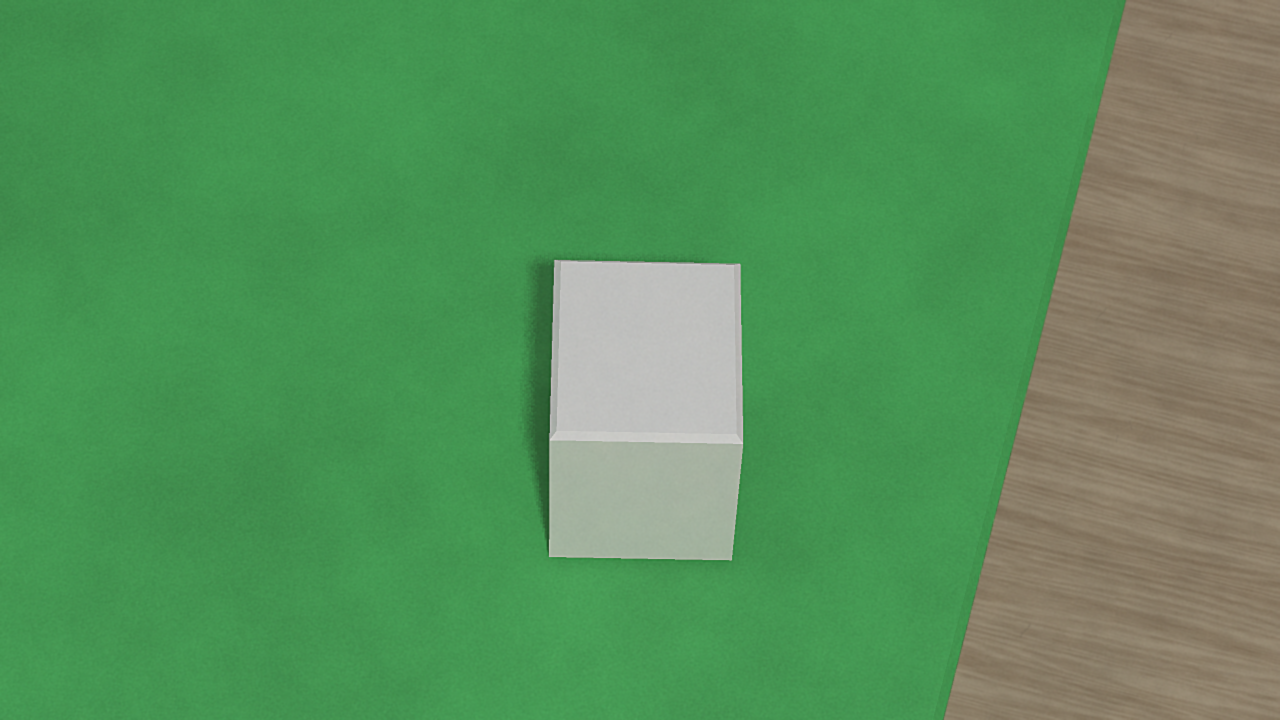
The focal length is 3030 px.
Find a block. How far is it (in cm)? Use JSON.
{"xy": [645, 410], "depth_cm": 62.8}
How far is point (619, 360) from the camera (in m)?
0.64
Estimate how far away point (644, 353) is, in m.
0.64
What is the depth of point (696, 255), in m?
0.71
